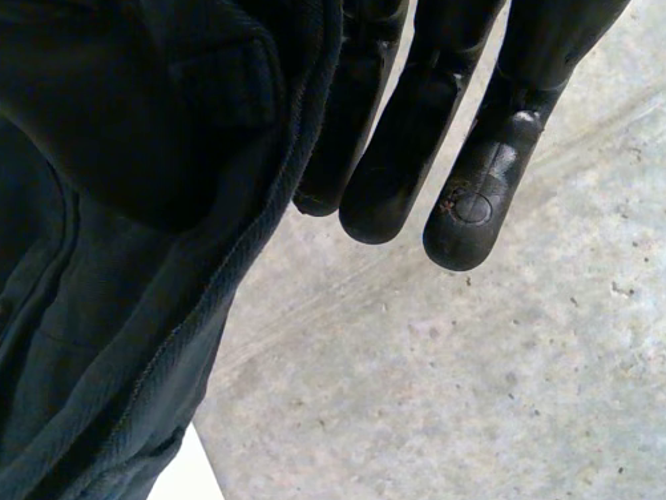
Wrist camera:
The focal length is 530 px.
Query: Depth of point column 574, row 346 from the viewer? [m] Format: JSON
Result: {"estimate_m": 0.637}
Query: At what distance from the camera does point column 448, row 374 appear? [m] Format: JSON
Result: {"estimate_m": 0.664}
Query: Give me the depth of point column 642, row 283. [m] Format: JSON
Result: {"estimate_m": 0.638}
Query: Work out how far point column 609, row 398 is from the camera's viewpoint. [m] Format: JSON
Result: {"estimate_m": 0.614}
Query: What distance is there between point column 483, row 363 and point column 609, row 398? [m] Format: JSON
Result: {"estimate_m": 0.140}
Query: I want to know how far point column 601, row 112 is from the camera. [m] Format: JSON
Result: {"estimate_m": 0.702}
